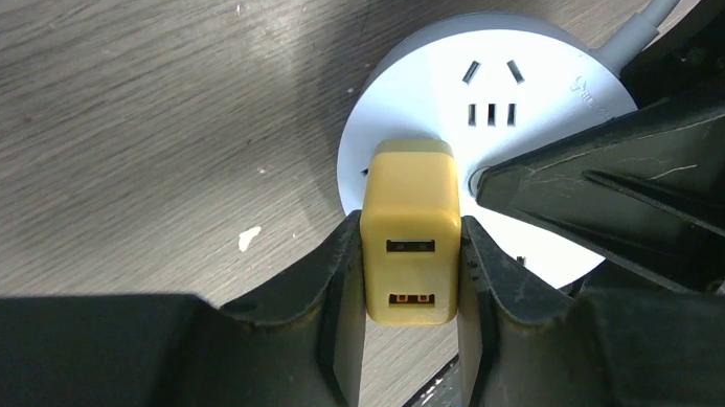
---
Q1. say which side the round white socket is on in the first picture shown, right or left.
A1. right

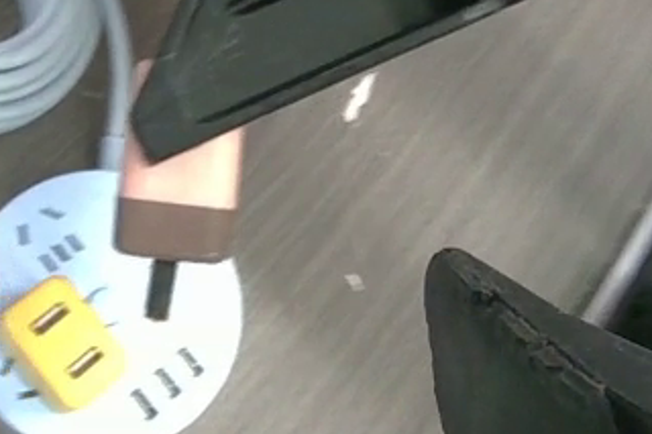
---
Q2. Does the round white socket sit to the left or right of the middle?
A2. left

